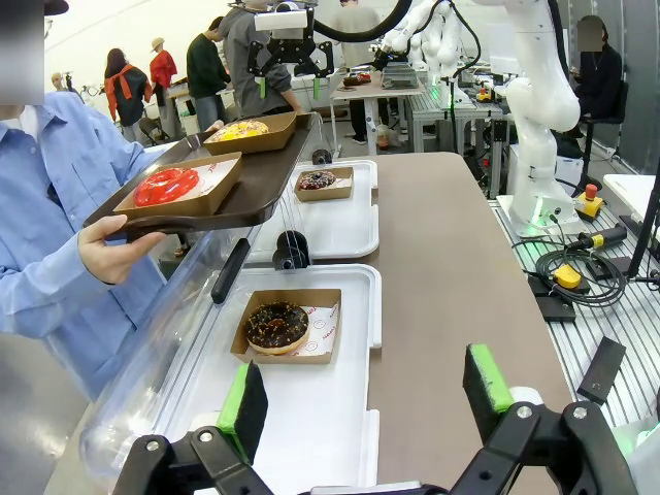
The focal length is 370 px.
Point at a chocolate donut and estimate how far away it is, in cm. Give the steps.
Position in the image: (275, 325)
Endpoints: (243, 327), (307, 327)
Apparent size = 307 - 243 = 64 px
Actual size ≈ 9.2 cm
Depth = focal length * actual size / apparent size = 370 * 9.2 / 64 = 53.2 cm
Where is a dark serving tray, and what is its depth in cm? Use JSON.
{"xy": [260, 186], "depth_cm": 47.1}
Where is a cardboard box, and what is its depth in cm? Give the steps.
Position in the image: (317, 298)
Endpoints: (238, 326), (339, 326)
Apparent size = 339 - 238 = 101 px
Actual size ≈ 14.7 cm
Depth = focal length * actual size / apparent size = 370 * 14.7 / 101 = 53.9 cm
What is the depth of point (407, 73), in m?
2.178
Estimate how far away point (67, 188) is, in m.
0.479
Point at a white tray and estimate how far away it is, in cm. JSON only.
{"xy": [320, 438], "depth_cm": 39.1}
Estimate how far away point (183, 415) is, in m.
0.434
